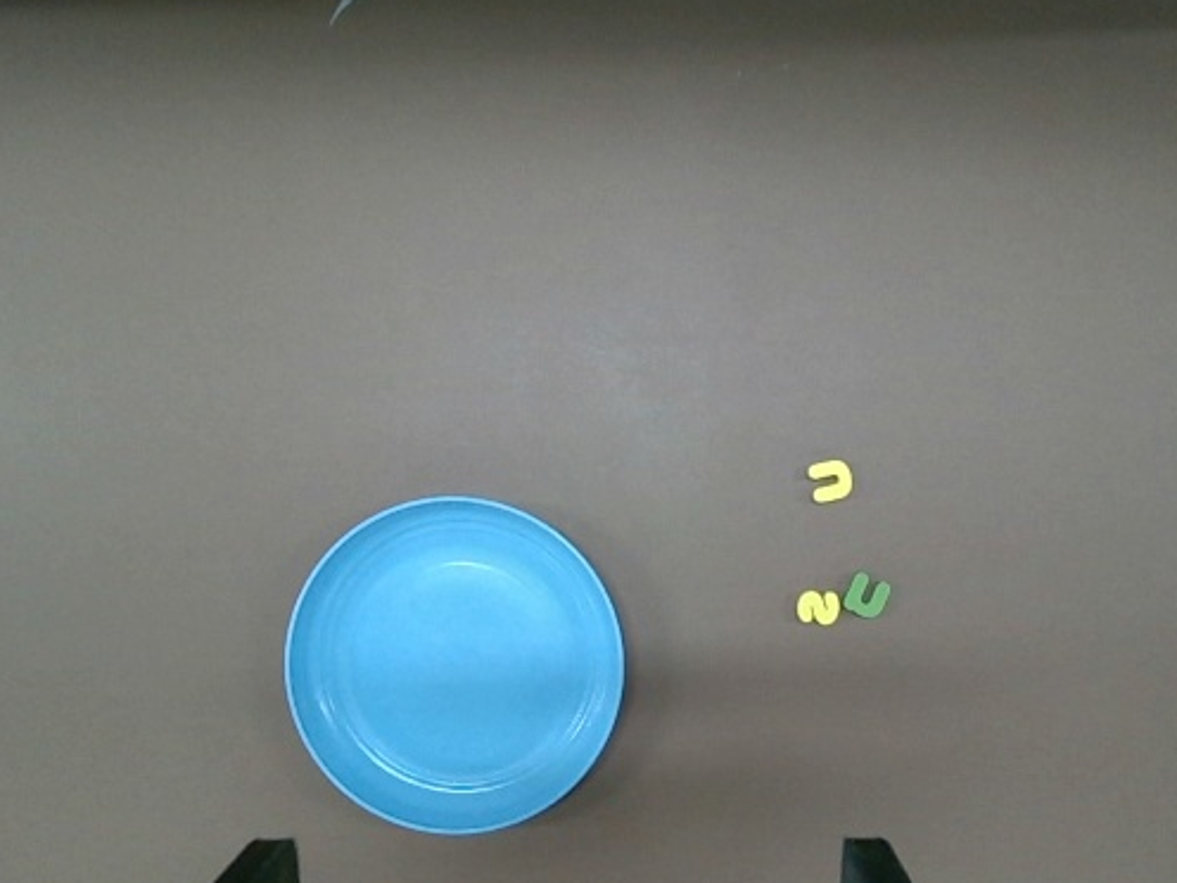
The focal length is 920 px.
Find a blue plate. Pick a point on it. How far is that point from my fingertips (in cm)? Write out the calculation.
Where the fingertips would meet: at (573, 859), depth ~ 16.4 cm
Blue plate: at (459, 668), depth ~ 55.6 cm
Forward = object depth - fingertip depth = 55.6 - 16.4 = 39.2 cm
Right of the fingertips ~ -9.4 cm
Down from the fingertips ~ 3.3 cm
Distance = sqrt(forward**2 + right**2 + down**2) = sqrt(39.2**2 + (-9.4)**2 + 3.3**2) = 40.4 cm
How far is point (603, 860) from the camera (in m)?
0.562
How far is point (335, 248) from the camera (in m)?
0.557
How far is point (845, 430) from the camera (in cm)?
55.5
